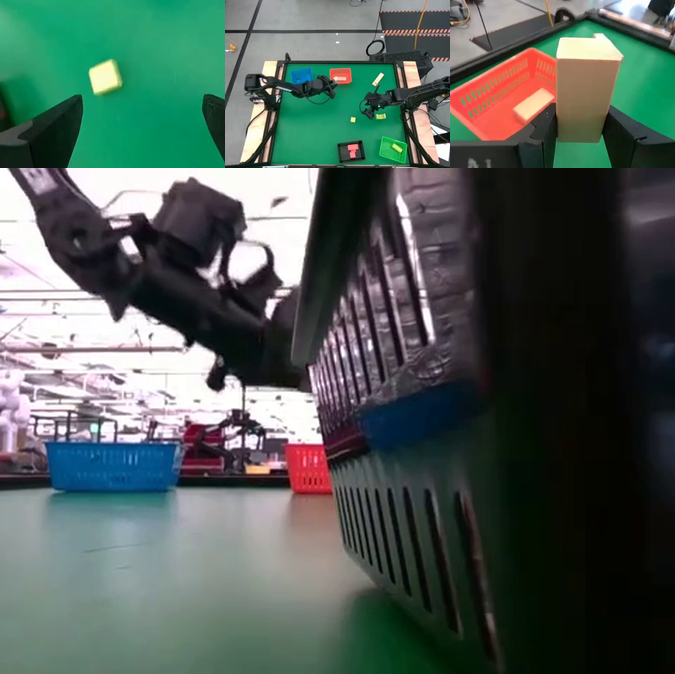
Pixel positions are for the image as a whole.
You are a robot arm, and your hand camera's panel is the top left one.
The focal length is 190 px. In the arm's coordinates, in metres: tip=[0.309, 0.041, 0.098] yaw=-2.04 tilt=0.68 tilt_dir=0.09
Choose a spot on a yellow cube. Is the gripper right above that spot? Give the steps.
Yellow cube: at (105, 77)
Spot straight below the gripper: (171, 104)
Gap right in the picture: about -0.067 m
Gap up in the picture: about 0.031 m
Picture right, in the arm's axes = (cos(yaw), sin(yaw)) = (cos(-2.04), sin(-2.04)) = (-0.452, -0.892)
Picture up, in the arm's axes = (-sin(yaw), cos(yaw)) = (0.892, -0.452)
Move = gap right * picture right + gap up * picture up = -0.067 * (-0.452, -0.892) + 0.031 * (0.892, -0.452) = (0.058, 0.046) m
New position = tip + move = (0.309, 0.041) + (0.058, 0.046) = (0.367, 0.087) m
Distance to move = sqrt(0.058^2 + 0.046^2) = 0.074 m
Lined up (within 0.02 m)? 0.074 >= 0.02, so no
